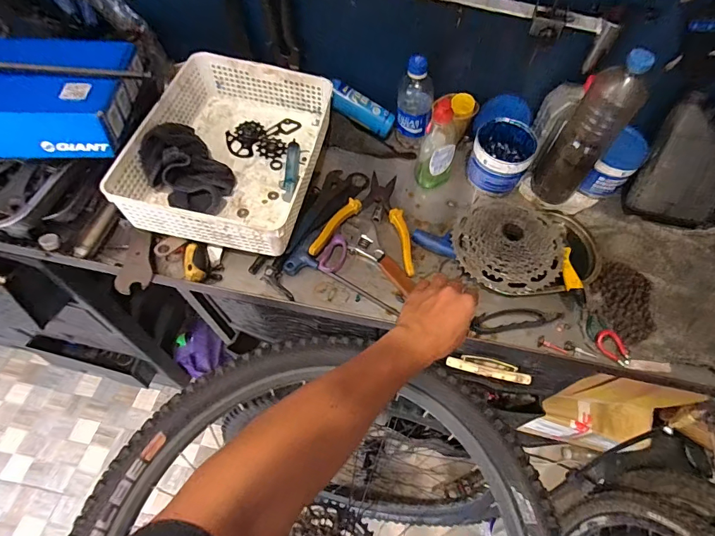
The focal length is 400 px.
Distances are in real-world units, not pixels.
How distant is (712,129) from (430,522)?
112.7cm

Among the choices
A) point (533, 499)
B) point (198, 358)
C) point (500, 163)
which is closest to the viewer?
point (533, 499)

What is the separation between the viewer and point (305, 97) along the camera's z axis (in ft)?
2.411

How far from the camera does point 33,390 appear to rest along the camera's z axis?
1401mm

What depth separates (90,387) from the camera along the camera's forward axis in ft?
4.608

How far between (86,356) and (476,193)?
120.7 centimetres

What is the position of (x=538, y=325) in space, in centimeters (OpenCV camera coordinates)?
(26.6, 8.4, 56.5)

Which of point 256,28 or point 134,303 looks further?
point 134,303

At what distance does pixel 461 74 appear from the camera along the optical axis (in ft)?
2.136

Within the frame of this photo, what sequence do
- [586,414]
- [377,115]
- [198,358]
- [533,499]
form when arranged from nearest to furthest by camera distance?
[533,499] → [377,115] → [586,414] → [198,358]

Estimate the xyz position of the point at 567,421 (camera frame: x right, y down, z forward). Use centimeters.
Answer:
(49.7, 36.4, 90.6)

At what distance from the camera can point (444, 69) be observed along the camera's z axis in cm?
64.1

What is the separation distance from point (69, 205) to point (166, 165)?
15.6 centimetres

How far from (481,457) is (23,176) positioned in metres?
0.771

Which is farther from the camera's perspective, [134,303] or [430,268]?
[134,303]

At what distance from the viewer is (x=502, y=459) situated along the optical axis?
1.938 feet

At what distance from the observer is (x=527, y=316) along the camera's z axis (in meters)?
0.570

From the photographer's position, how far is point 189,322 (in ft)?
4.156

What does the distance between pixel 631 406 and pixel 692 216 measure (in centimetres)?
48.5

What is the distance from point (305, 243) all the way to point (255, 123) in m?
0.266

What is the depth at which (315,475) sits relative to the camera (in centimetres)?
32.1

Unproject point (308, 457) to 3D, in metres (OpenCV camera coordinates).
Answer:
(-0.036, 0.145, 0.313)

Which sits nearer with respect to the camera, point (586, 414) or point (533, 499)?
point (533, 499)
